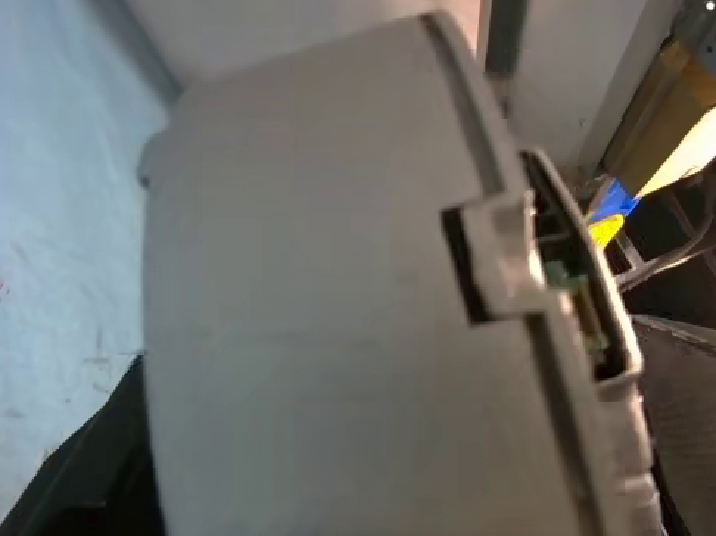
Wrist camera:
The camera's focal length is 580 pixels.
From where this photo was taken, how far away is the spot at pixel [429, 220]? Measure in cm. Somewhere near 6.1 centimeters.
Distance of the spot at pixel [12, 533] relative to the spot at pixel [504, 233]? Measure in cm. That's roughly 6.5 centimeters.
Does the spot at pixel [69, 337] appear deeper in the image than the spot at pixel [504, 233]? yes
